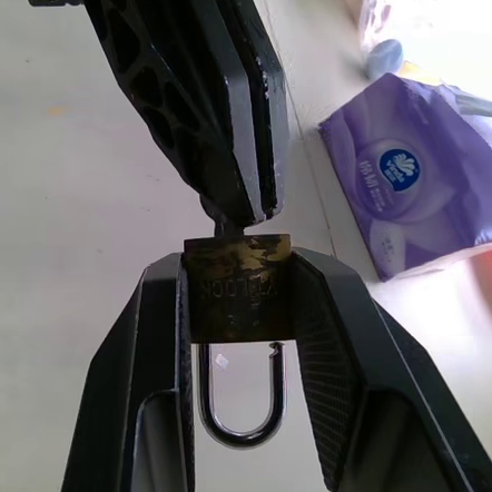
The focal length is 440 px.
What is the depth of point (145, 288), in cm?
8.0
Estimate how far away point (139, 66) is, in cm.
9.4
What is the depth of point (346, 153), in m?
0.31
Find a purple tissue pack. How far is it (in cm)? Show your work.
Position in the image: (416, 171)
Endpoints: (381, 78), (453, 257)
Span in the image = √((453 − 381)² + (257 − 78)²) = 193 px
True span ≈ 12.3 cm
Distance = focal length × true span / span in the image = 440 × 12.3 / 193 = 28.0 cm
